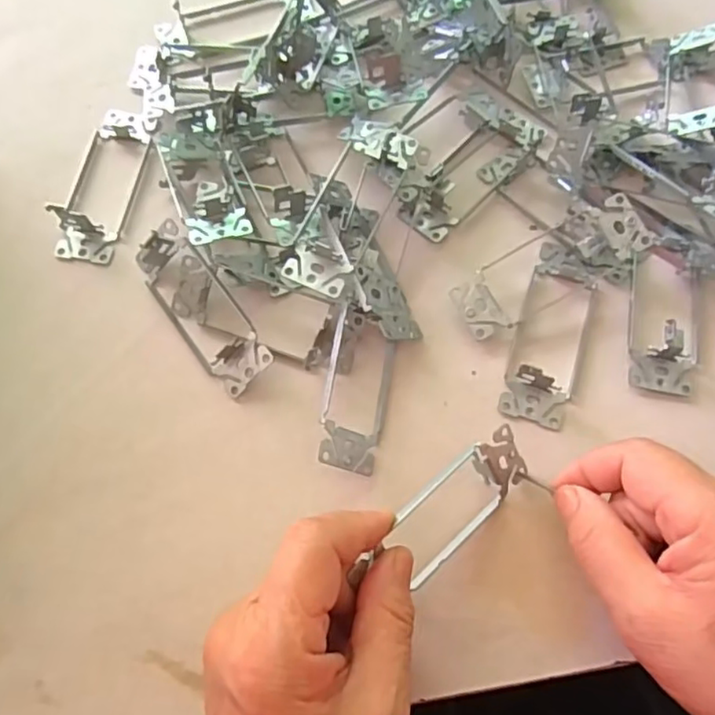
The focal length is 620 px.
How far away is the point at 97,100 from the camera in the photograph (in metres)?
0.396

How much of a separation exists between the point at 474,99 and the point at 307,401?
0.688 feet

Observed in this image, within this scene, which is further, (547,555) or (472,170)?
(472,170)

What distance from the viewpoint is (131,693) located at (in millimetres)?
281

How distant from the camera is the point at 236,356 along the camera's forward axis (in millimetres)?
328

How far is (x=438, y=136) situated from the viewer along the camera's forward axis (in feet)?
1.239

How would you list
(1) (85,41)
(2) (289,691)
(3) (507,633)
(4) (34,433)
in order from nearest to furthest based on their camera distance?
1. (2) (289,691)
2. (3) (507,633)
3. (4) (34,433)
4. (1) (85,41)

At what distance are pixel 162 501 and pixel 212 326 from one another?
0.097 m

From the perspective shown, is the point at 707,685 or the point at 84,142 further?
the point at 84,142

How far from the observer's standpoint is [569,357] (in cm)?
33.3

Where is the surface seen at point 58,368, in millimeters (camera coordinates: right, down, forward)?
(-161, 6, 336)

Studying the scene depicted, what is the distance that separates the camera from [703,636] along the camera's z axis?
0.218m

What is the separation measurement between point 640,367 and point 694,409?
0.034 metres

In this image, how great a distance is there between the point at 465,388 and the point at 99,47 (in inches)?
12.87

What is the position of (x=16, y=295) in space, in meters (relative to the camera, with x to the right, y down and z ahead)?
(-0.192, -0.035, 0.349)

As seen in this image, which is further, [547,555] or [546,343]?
[546,343]

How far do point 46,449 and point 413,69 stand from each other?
286mm

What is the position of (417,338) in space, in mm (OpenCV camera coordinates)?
(33, -10, 339)

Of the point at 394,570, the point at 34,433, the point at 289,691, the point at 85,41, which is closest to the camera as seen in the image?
the point at 289,691

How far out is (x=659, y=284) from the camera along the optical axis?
1.133ft

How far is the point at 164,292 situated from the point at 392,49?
0.183m

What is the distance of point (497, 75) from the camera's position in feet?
1.294

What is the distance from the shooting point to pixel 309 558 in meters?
0.228
